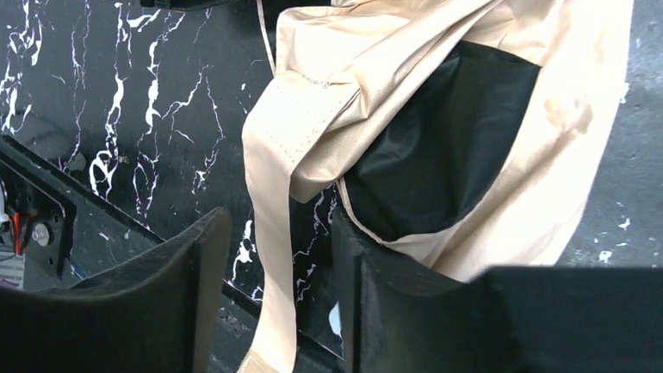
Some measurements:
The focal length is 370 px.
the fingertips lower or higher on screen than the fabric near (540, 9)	Lower
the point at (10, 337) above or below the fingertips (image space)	Below
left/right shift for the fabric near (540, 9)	Right by 8.6 cm
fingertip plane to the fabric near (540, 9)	3.2 cm
